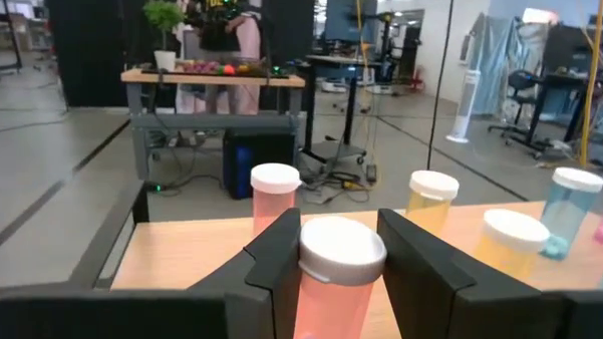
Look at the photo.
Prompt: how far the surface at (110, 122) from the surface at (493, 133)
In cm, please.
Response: 504

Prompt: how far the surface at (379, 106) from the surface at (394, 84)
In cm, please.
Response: 122

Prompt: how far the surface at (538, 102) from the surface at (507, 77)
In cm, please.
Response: 122

